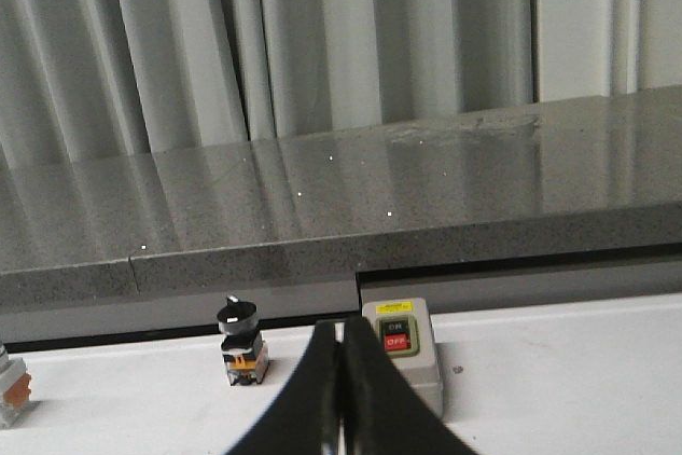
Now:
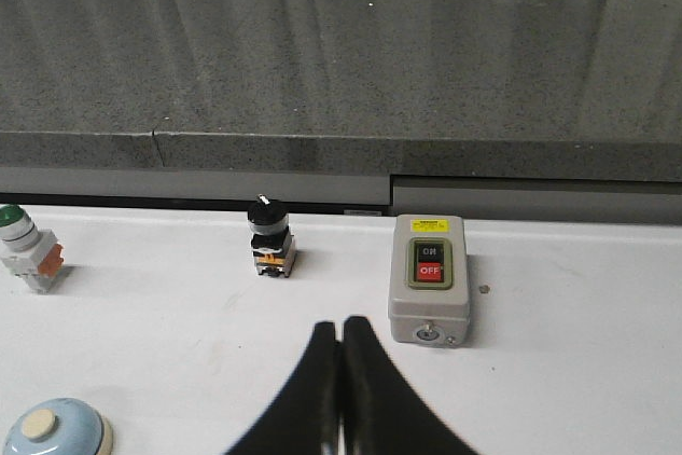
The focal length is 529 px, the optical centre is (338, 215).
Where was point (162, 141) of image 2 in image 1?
[137, 266]
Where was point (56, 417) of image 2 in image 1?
out of view
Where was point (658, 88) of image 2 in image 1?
[584, 179]
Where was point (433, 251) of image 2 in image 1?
[399, 326]
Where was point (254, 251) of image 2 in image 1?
[225, 355]
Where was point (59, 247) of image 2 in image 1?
[28, 377]
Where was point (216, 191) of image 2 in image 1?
[189, 315]
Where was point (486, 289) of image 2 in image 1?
[459, 369]
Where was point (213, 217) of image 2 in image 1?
[187, 341]
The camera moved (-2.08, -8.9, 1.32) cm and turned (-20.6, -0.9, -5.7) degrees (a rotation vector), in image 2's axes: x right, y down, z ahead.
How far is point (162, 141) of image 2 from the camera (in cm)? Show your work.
Match in image 1: (137, 266)
Lens distortion: small
Corrected for the turn = (137, 266) rotated by (20.6, 0.9, 5.7) degrees = (145, 52)
Shift in y = 52 - 141 = -89 px
Pixels from centre = 52 - 215 = -163 px
Depth = (focal length * move down - pixels from centre * move ahead) / shift = (529 * (-8.9) - (-163) * 1.32) / (-89) = (-4708.1 - (-215.16)) / (-89) = -4492.94 / (-89) = 50.5 cm
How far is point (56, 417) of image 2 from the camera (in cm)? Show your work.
Match in image 1: out of view, so can't triangulate
Depth by eye: about 34.2 cm
